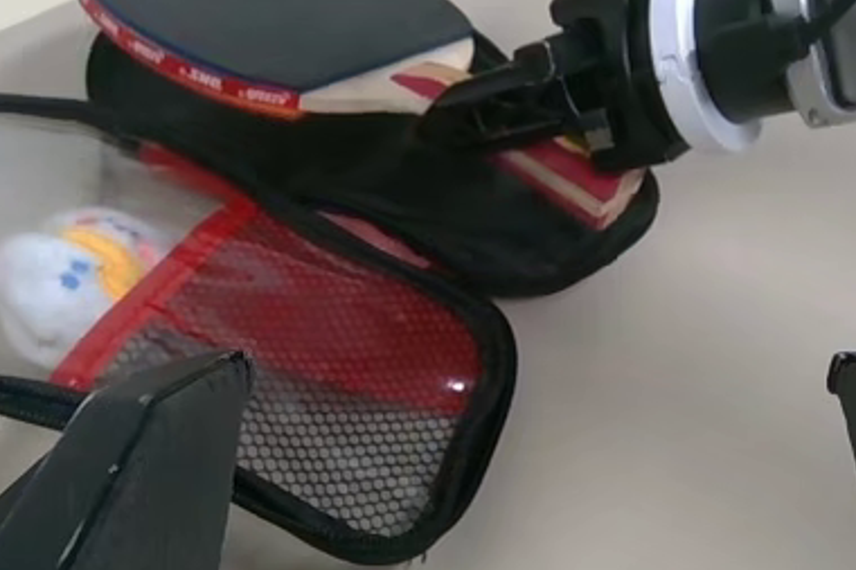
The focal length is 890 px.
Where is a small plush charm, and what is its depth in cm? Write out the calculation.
Location: (68, 269)
Opposite edges: (5, 329), (120, 212)
Apparent span = sqrt((120 - 5)**2 + (329 - 212)**2) = 164 px
Real span ~ 5.2 cm
Depth = focal length * real span / apparent span = 890 * 5.2 / 164 = 28.2 cm
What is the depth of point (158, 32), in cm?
29.8
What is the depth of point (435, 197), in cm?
32.0
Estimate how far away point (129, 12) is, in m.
0.30
